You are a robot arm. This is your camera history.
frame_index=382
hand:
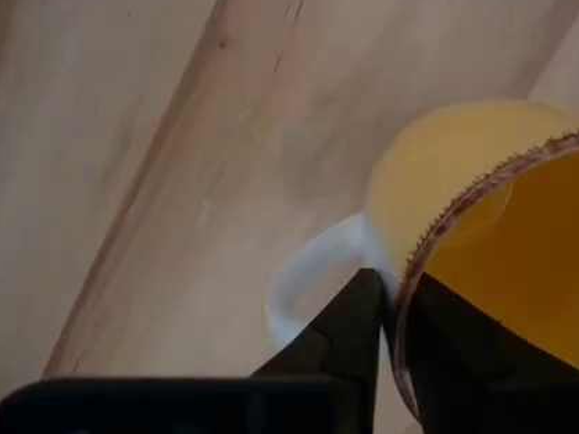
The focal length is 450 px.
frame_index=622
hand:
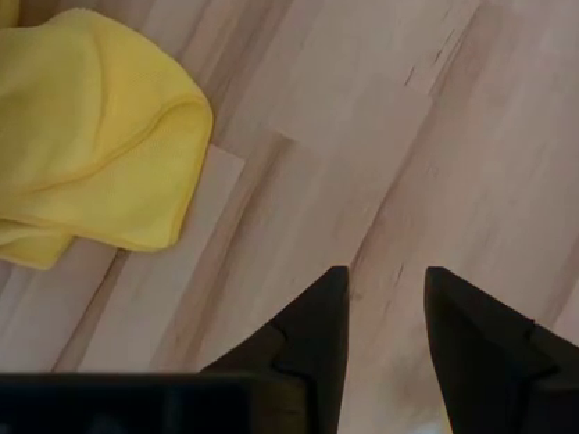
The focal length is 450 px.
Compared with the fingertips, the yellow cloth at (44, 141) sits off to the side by 200 mm left.
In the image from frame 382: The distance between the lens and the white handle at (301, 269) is 207 mm.
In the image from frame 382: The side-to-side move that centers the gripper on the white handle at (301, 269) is 34 mm left.
